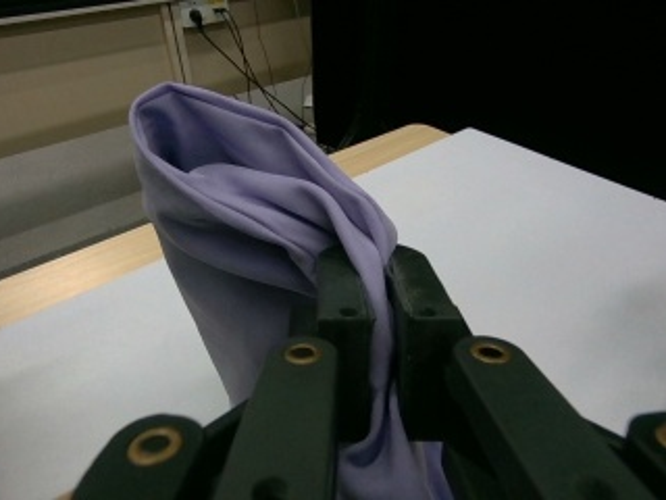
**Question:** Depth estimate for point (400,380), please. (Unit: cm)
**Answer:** 8.4 cm.

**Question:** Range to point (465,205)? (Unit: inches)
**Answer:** 19.4 in.

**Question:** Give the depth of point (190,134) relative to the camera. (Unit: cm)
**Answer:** 12.5 cm.

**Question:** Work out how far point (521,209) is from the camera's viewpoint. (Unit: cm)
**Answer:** 48.6 cm.

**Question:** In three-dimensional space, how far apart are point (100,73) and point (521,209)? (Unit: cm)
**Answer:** 142.0 cm.

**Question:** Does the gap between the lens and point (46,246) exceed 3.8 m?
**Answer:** Nope.

